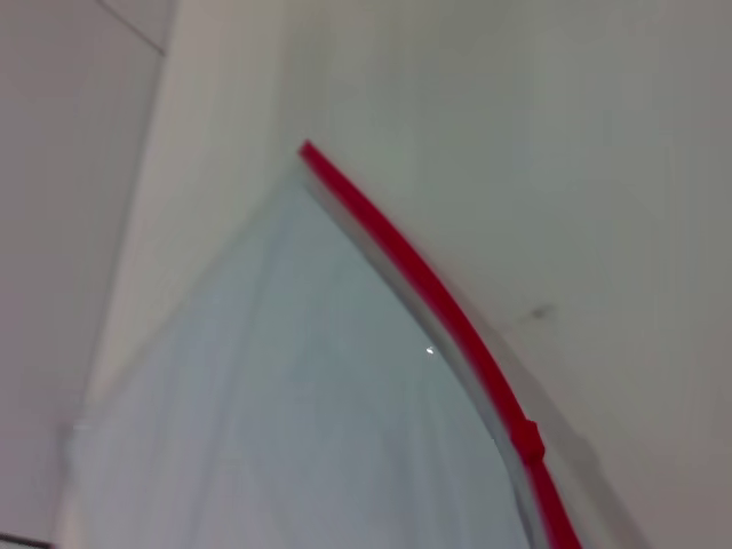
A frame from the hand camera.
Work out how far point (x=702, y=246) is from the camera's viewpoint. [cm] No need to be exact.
19 cm.
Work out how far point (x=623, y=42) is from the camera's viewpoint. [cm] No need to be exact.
23 cm.
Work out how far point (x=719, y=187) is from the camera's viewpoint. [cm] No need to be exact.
20 cm.
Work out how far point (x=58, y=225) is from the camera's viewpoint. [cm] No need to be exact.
41 cm.
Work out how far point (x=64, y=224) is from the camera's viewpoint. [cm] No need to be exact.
41 cm.
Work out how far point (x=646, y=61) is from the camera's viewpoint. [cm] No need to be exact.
22 cm.
